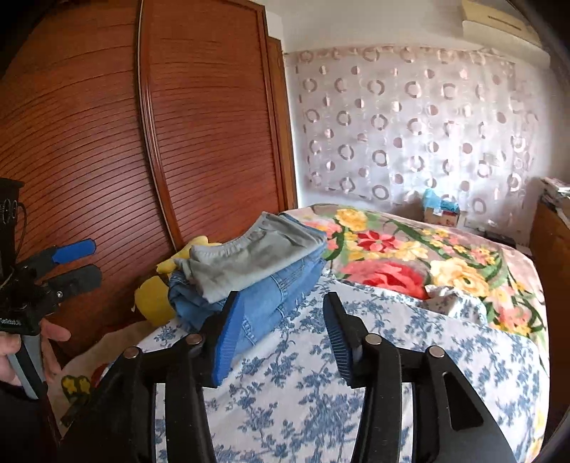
The estimated depth of the surface at (224, 158) from the camera is 3 feet.
The camera is separated from the surface at (364, 110) by 5 feet.
Between the surface at (191, 227) and the surface at (364, 136), the greater distance from the camera belongs to the surface at (364, 136).
The camera's distance to the surface at (446, 212) comes out to 4 feet.
Out of the surface at (150, 181) and the surface at (252, 199), the one further from the camera is the surface at (252, 199).
Measured point to point, the surface at (191, 227) and the surface at (150, 181) are 1 foot apart.
